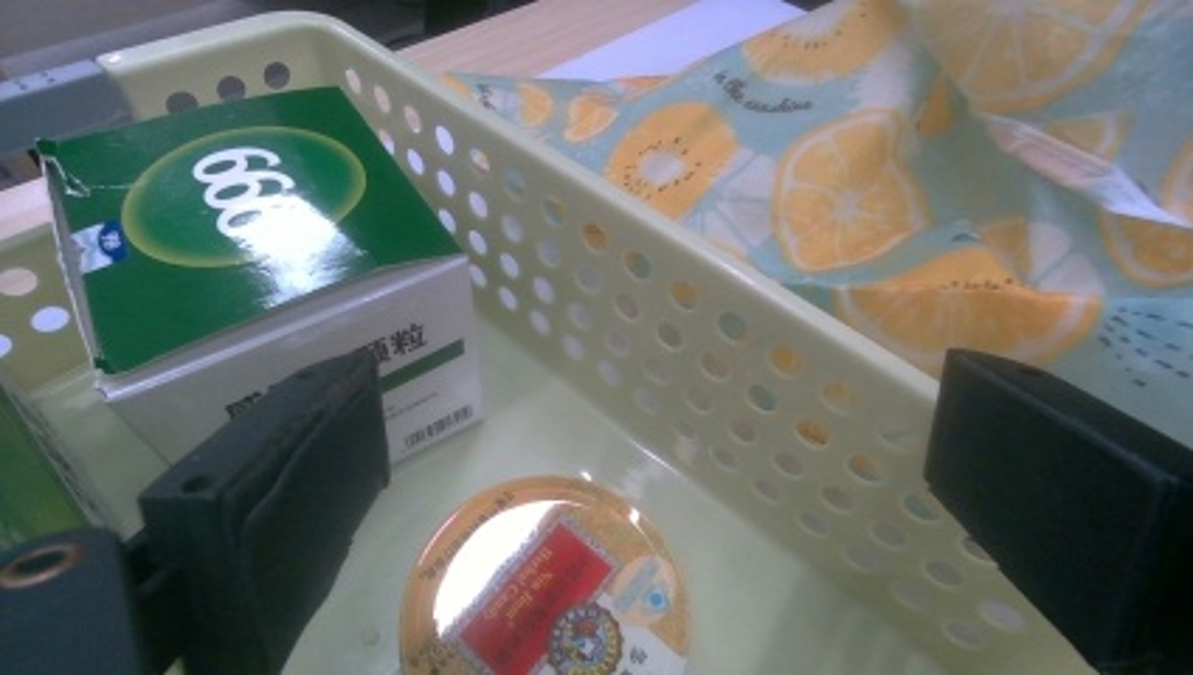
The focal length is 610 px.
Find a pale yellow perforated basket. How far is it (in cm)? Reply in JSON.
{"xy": [682, 386], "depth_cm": 17.7}
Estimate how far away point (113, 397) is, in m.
0.113
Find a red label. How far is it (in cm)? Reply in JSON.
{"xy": [558, 577], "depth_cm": 15.2}
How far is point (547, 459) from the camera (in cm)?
19.8
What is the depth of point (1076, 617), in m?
0.069
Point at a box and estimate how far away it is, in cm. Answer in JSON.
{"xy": [263, 257], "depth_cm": 13.5}
